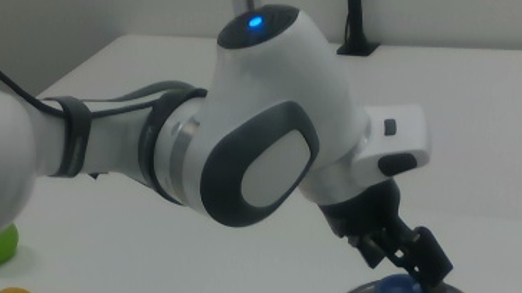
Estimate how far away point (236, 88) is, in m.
0.681
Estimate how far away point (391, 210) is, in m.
0.808
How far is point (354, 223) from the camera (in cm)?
80.5
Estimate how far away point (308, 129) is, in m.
0.703
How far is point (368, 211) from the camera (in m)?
0.795
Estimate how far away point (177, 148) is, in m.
0.702
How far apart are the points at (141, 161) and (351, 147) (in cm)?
18.0
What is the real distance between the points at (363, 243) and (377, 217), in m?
0.122
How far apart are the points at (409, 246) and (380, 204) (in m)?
0.046
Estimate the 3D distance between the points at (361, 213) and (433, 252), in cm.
7.9
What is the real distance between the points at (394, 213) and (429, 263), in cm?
5.6
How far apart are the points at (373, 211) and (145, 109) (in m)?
0.226
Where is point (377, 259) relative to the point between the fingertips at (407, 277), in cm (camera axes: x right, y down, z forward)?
-2.6, -1.9, 3.0
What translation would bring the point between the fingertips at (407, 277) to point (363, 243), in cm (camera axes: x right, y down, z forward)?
-4.5, -3.6, 1.0
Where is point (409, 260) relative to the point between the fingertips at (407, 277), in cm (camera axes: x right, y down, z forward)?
-1.3, -2.0, -7.2
